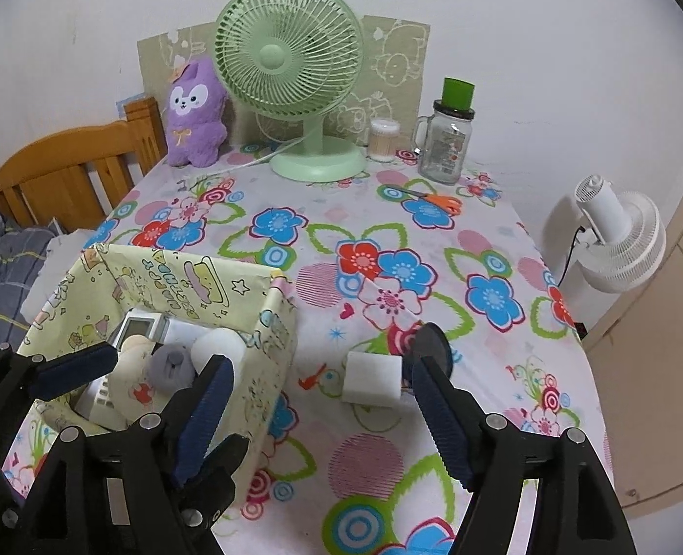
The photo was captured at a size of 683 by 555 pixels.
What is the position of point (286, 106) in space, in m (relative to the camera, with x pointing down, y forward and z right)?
(-0.240, 0.369, -0.074)

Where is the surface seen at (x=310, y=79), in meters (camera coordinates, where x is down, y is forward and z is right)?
(-0.254, 0.325, -0.036)

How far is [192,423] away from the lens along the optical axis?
0.072m

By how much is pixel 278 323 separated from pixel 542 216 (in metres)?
0.823

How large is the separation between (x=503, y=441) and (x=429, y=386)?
39 mm

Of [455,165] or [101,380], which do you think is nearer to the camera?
[101,380]

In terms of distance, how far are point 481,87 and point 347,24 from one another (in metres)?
0.369

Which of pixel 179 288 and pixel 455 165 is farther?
pixel 455 165

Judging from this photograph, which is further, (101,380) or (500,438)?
(101,380)

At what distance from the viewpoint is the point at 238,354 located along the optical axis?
222 mm

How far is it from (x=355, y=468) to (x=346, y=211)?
0.331 m

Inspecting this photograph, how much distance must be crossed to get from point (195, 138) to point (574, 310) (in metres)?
1.452

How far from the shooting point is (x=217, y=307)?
0.230 meters

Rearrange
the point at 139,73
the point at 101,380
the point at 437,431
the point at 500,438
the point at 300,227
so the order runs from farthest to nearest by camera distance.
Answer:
1. the point at 139,73
2. the point at 300,227
3. the point at 101,380
4. the point at 437,431
5. the point at 500,438

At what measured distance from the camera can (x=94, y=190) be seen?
0.644 metres

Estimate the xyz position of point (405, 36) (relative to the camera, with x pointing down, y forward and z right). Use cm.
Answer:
(-45.8, 42.8, 13.1)

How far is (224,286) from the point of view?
213 mm

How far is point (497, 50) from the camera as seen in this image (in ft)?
1.371

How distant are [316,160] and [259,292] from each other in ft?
1.151

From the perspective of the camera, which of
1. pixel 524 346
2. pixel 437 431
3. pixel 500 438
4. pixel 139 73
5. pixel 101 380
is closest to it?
pixel 500 438

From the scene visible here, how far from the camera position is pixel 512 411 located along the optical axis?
0.231 meters

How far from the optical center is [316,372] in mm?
256

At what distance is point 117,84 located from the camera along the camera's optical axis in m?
0.444
